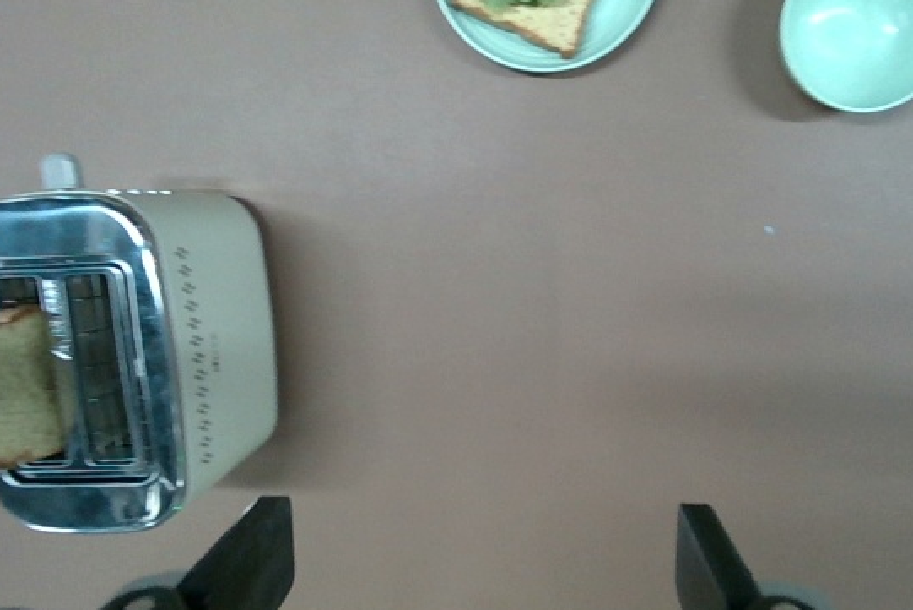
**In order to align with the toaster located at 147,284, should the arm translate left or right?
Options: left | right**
left

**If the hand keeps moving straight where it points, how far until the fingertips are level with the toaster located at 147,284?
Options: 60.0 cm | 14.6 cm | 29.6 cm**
29.6 cm

